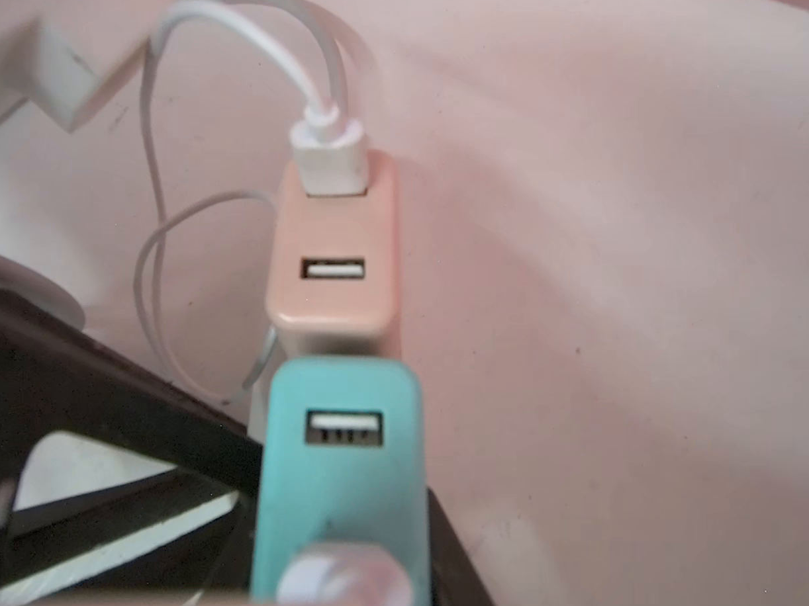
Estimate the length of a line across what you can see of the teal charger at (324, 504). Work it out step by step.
Actual size ≈ 2.7 cm
Endpoints: (258, 503), (426, 507)
Size in pixels = √((426 − 258)² + (507 − 503)²) = 168 px
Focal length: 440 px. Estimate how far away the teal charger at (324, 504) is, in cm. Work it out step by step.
Depth = focal length × actual size ÷ size in pixels = 440 × 2.7 ÷ 168 = 7.1 cm
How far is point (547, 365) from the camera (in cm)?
14.0
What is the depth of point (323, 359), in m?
0.081
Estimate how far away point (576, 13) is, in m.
0.202
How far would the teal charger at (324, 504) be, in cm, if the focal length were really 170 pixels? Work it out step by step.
Depth = focal length × actual size ÷ size in pixels = 170 × 2.7 ÷ 168 = 2.7 cm
